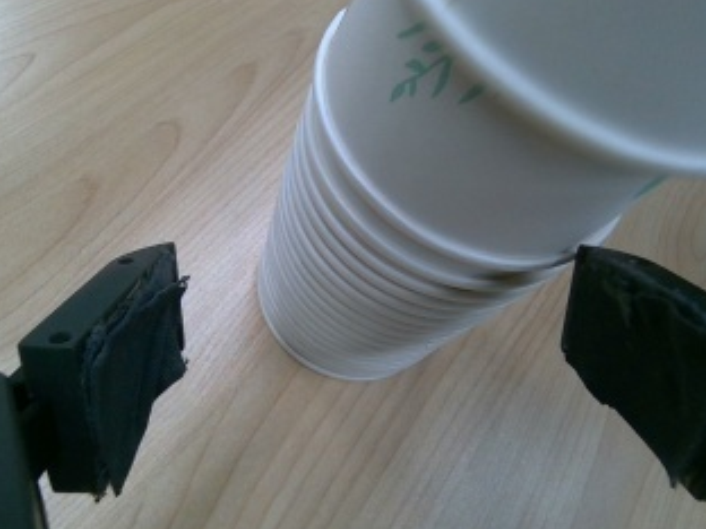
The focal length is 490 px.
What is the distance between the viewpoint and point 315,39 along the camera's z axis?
0.799 ft

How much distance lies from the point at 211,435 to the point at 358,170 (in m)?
0.111

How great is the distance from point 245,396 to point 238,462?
0.021 meters

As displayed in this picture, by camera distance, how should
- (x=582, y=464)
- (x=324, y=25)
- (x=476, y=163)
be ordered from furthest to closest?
(x=324, y=25)
(x=582, y=464)
(x=476, y=163)

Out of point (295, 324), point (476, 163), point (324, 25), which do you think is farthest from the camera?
point (324, 25)

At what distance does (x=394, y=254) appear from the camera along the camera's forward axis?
0.286ft

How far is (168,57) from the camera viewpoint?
0.699 feet

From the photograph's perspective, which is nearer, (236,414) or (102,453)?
(102,453)

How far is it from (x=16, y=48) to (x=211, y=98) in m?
0.081

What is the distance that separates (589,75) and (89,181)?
0.566 ft

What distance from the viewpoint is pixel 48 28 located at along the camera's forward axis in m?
0.202

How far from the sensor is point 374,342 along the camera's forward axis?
5.37 inches

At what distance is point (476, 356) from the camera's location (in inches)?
7.64

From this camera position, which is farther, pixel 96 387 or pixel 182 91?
pixel 182 91

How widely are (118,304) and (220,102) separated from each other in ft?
0.524

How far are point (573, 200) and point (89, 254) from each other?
154mm

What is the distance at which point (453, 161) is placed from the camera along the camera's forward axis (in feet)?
0.263

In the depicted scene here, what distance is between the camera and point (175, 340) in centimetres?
9.3

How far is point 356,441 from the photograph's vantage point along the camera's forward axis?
167 mm

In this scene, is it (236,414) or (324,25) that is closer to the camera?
(236,414)

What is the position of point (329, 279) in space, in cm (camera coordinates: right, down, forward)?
(-0.5, 0.3, 10.5)

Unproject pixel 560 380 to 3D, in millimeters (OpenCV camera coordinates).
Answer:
(82, 46, 200)

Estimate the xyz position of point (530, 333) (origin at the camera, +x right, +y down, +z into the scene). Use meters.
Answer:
(0.072, 0.028, 0.206)
